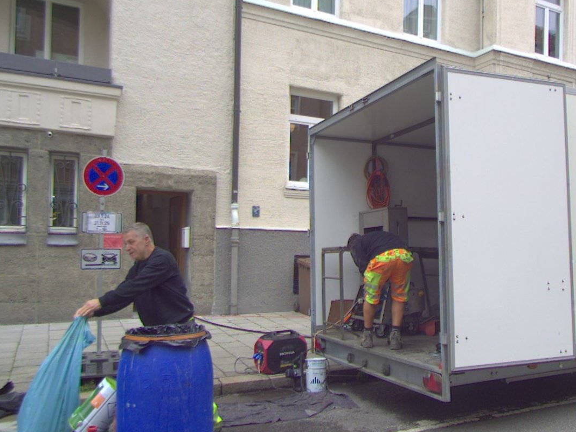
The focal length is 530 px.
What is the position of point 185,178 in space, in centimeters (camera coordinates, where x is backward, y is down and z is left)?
(-996, -66, 186)

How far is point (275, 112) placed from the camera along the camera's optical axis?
10819mm

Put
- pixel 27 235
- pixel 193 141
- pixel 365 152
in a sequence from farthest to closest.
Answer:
pixel 193 141 > pixel 27 235 > pixel 365 152

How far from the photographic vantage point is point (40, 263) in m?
8.99

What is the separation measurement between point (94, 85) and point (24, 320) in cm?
388

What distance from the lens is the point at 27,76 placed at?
890cm

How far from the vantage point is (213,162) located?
1026cm

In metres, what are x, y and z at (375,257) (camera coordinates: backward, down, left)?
(-4.87, 0.37, -0.82)

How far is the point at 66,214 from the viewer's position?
9.50 metres

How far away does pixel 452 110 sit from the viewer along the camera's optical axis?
13.2 feet

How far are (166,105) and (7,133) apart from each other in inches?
101

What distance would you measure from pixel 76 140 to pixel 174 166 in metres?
1.66

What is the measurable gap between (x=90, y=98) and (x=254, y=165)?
10.2 feet

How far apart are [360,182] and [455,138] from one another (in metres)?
2.64

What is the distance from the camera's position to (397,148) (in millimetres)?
6865

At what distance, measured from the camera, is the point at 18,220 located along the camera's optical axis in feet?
29.9

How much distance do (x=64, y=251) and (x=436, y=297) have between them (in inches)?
278

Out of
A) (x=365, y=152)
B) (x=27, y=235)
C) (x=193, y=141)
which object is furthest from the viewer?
(x=193, y=141)

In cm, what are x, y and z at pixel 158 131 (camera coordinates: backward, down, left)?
(-987, -146, 233)

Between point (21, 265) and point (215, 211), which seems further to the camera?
point (215, 211)

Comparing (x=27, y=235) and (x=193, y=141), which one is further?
(x=193, y=141)

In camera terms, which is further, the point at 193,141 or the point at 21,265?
the point at 193,141

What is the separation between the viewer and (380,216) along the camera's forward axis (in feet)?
20.6
